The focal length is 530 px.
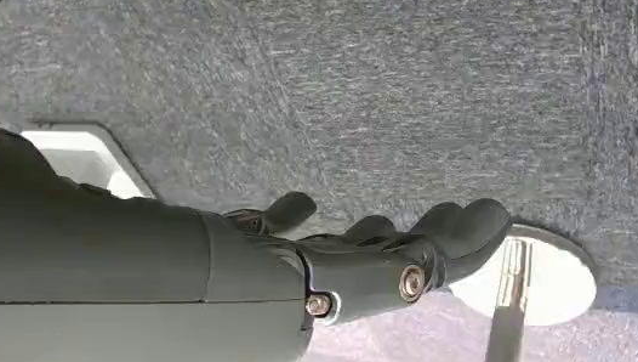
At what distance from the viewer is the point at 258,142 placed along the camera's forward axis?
1.061 metres

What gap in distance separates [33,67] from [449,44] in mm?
888

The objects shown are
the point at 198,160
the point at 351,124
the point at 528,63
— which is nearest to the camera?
the point at 528,63

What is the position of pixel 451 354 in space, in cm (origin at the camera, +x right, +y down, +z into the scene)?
(37.2, 48.0, 145.5)

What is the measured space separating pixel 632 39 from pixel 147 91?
0.863 metres

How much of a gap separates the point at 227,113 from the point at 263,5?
0.276 m

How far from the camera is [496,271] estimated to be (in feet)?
3.343

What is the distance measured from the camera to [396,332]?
146.5cm

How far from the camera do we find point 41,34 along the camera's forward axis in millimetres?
1054

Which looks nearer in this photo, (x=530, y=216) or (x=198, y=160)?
(x=530, y=216)

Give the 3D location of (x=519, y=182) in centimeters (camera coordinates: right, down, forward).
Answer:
(35.2, 0.3, 89.1)

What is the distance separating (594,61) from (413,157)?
35.3cm

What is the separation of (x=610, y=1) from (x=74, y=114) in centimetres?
110.1

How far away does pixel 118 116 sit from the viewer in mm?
1169

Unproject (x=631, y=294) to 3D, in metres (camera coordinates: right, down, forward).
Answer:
(0.621, 0.226, 0.998)

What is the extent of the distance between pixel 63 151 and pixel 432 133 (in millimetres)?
920

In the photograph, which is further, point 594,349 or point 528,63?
point 594,349

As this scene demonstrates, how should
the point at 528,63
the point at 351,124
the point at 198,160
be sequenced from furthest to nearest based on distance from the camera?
the point at 198,160 > the point at 351,124 > the point at 528,63

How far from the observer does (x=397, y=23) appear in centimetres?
74.5

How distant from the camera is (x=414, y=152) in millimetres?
926

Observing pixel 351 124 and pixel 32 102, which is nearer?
pixel 351 124

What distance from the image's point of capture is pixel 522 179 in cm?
88.1

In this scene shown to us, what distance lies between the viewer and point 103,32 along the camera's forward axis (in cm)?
98.5
